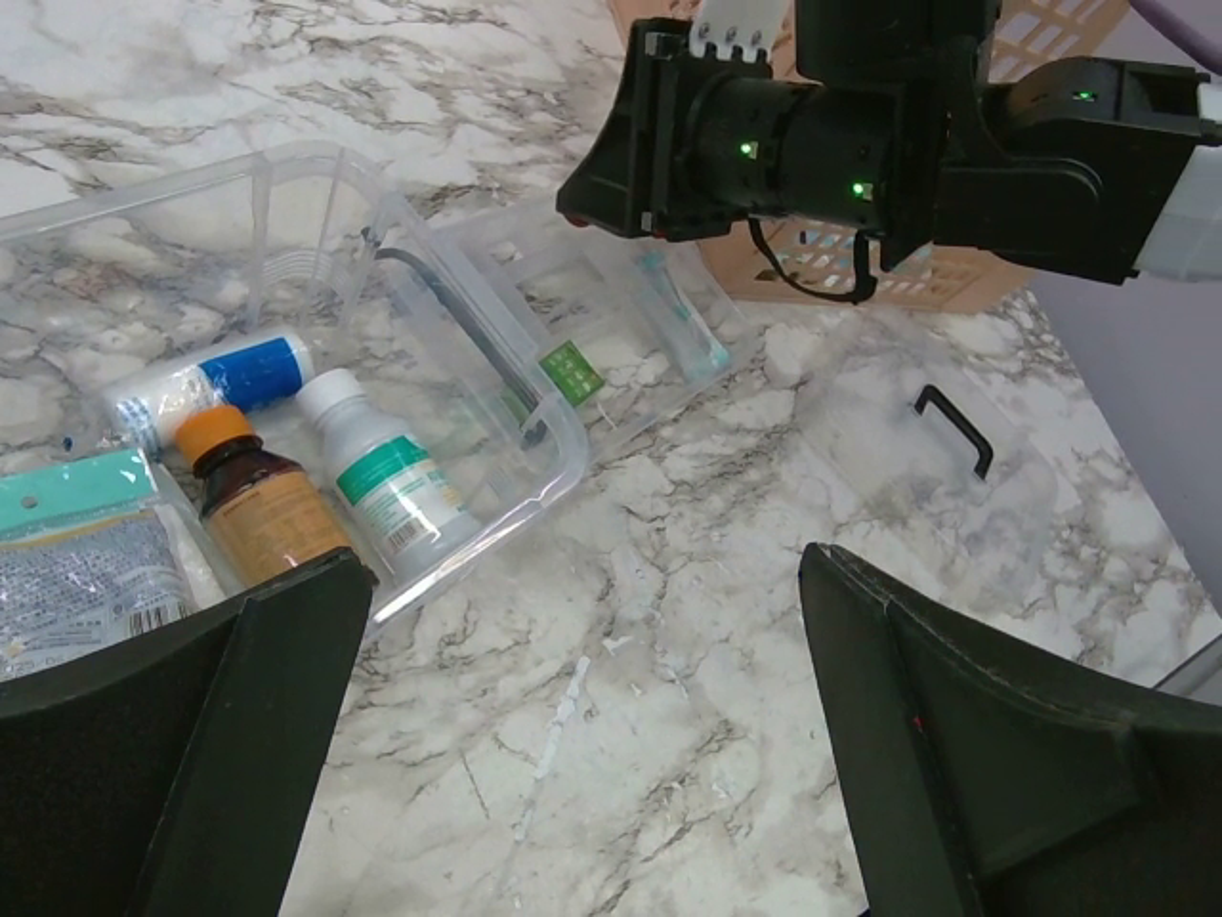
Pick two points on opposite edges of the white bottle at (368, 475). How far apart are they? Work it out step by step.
Actual span ≈ 3.8 cm
Edge pixels: (342, 493), (416, 443)
Span in pixels = √((416 − 342)² + (493 − 443)²) = 89 px
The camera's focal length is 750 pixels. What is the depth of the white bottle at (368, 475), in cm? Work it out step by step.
Distance from the camera = focal length × actual span / span in pixels = 750 × 3.8 / 89 = 32.0 cm
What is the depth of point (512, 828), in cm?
33.0
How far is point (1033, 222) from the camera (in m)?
0.266
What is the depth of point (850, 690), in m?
0.121
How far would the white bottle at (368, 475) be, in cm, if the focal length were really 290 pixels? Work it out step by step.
Distance from the camera = focal length × actual span / span in pixels = 290 × 3.8 / 89 = 12.4 cm
